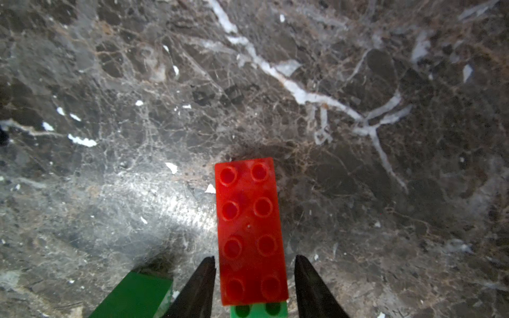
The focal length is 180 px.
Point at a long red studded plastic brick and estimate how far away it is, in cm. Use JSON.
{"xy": [251, 253], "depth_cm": 8.5}
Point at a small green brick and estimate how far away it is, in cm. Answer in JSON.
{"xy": [257, 308], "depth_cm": 8.7}
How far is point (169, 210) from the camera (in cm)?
11.8
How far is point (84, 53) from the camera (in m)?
0.104
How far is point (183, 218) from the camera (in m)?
0.119
